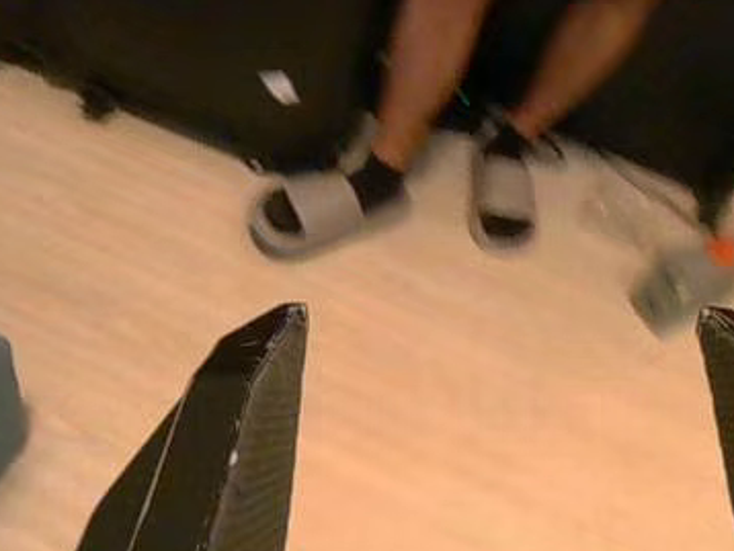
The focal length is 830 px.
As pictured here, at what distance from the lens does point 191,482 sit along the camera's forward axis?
80mm

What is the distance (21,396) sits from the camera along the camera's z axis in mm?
1025

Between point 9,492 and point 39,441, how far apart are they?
63 mm

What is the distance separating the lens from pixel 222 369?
9.4cm

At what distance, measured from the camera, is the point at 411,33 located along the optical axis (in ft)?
3.514

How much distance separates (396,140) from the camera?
1.224 metres

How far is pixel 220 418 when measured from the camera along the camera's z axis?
86mm

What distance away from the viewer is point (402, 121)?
119.3 centimetres

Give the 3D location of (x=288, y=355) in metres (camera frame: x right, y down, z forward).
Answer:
(-0.009, 0.010, 0.104)

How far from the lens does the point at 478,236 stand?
1344 millimetres

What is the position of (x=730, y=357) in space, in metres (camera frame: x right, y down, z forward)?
(0.045, 0.010, 0.100)

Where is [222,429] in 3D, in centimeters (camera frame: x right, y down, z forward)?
(-1.4, 1.5, 8.5)

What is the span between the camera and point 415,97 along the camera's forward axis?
114.8cm
